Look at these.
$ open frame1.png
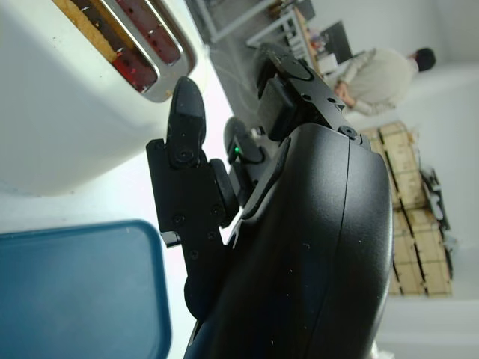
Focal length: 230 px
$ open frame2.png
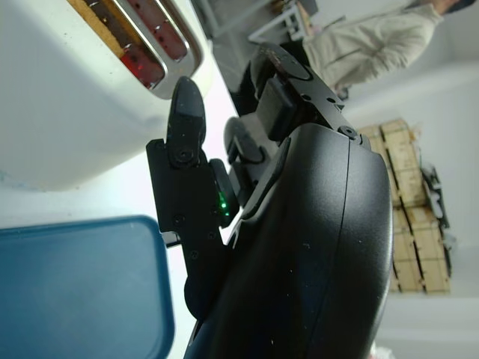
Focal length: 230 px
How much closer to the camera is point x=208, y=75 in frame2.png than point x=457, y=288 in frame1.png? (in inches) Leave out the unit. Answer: 99.9
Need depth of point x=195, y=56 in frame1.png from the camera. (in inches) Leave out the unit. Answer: 7.3
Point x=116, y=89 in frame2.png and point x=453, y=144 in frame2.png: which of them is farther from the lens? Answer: point x=453, y=144 in frame2.png
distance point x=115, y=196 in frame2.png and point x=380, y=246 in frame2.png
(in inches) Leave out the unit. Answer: 10.3
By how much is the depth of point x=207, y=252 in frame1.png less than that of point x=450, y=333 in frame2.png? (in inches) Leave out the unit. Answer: 92.3
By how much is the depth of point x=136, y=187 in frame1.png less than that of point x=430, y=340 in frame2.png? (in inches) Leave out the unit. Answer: 84.3
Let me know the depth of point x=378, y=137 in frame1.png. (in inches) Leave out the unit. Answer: 114.7
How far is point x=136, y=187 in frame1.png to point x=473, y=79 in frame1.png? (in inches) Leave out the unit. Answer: 153.1
